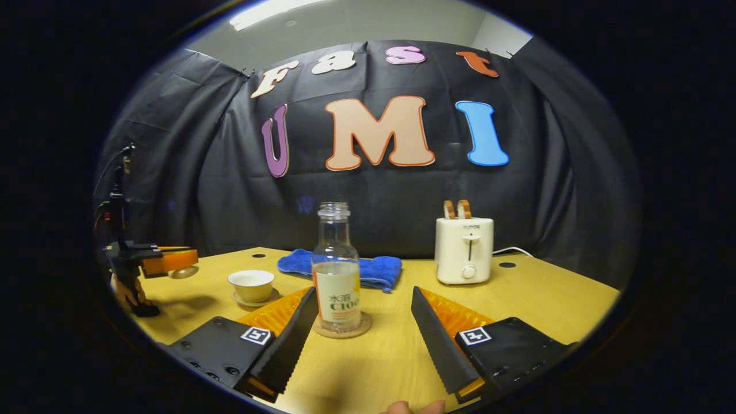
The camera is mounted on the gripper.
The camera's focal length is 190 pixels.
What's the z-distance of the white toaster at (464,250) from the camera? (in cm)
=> 34.7 centimetres
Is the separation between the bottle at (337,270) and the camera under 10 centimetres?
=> no
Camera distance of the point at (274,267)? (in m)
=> 0.509 metres
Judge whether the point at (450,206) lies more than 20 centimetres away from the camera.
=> yes
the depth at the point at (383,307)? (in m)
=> 0.288 metres
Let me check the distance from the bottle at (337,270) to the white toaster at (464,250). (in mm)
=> 281 millimetres
